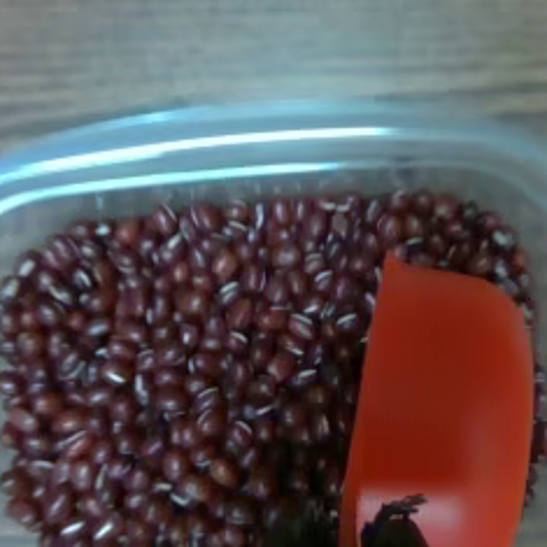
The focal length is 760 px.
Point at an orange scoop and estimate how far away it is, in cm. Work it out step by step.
Location: (438, 448)
Opposite edges: (356, 414), (528, 442)
Size in pixels = sqrt((528 - 356)^2 + (442 - 414)^2) = 174 px
True size: about 2.9 cm
Depth = focal length * true size / size in pixels = 760 * 2.9 / 174 = 12.7 cm
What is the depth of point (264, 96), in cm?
22.2
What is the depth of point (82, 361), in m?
0.181
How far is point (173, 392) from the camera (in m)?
0.178
